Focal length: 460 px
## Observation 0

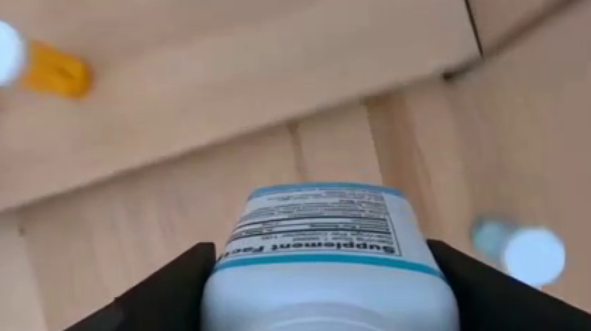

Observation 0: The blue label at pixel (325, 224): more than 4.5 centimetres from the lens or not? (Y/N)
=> Y
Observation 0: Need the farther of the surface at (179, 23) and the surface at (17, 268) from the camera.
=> the surface at (17, 268)
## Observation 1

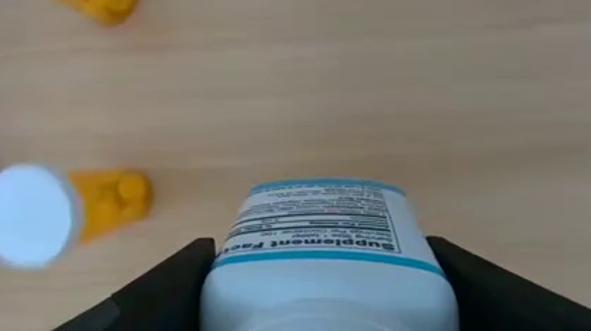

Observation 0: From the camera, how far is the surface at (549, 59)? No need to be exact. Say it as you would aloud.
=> twenty-seven centimetres
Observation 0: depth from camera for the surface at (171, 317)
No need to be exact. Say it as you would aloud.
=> seven centimetres
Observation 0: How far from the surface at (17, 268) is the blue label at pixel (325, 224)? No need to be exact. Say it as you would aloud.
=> twenty-eight centimetres
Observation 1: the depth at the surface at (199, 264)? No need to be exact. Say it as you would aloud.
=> nine centimetres
